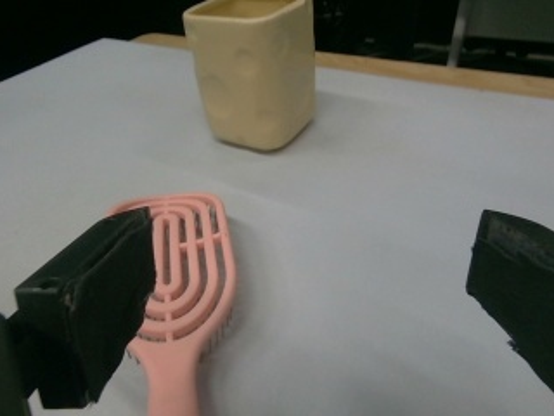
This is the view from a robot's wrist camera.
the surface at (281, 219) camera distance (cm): 27
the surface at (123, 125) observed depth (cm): 40
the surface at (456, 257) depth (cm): 23
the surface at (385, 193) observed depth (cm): 28
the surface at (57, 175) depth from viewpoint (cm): 34
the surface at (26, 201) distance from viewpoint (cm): 31
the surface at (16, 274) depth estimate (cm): 25
